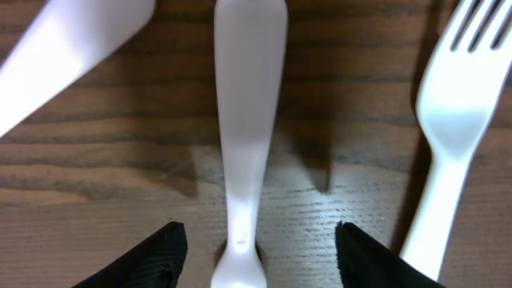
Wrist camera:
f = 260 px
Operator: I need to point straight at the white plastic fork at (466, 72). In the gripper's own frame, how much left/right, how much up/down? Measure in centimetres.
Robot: Go 6.9 centimetres right and 5.6 centimetres up.
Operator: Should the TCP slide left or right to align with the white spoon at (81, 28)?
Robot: That's left.
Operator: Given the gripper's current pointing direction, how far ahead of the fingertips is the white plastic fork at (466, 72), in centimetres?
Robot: I'd say 1.6 centimetres.
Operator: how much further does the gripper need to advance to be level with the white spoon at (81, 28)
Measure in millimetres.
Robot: Around 20 millimetres to go.
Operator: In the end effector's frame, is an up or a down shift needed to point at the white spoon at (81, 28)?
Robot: You'd move up.
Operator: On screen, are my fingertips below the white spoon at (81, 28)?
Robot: Yes.
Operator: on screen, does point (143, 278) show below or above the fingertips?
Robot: In the photo, point (143, 278) is below the fingertips.
